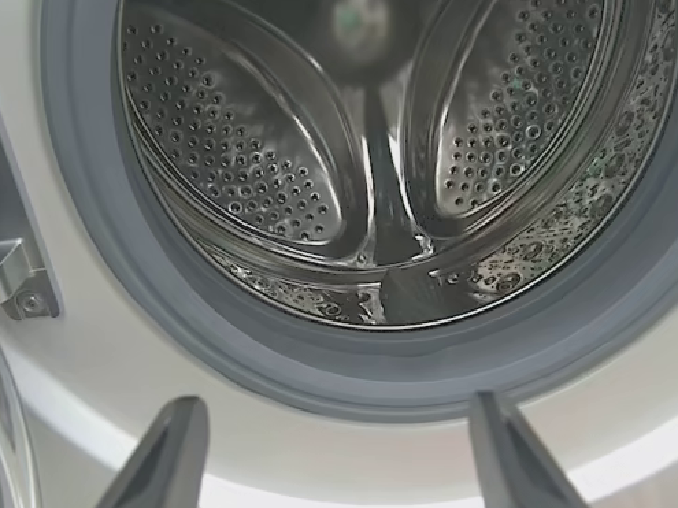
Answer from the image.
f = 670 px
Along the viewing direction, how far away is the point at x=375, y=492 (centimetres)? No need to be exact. 38
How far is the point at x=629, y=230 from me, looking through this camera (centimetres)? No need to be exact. 34
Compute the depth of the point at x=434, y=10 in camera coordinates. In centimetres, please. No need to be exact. 58
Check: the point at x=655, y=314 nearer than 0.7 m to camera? yes
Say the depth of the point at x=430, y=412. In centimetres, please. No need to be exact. 35
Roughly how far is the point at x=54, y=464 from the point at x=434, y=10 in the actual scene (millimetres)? 455
